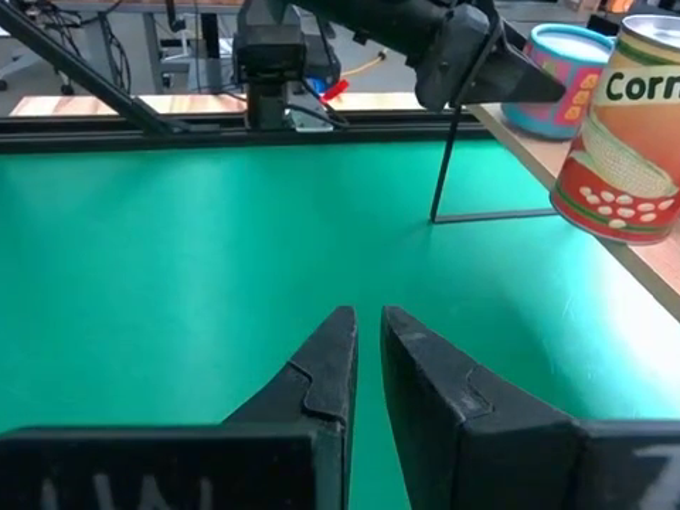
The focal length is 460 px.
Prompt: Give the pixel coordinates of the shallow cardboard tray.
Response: I can't tell, because I don't see any shallow cardboard tray.

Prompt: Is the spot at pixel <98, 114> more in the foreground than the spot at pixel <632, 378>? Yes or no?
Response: no

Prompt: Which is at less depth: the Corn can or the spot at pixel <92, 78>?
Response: The Corn can is nearer the lens.

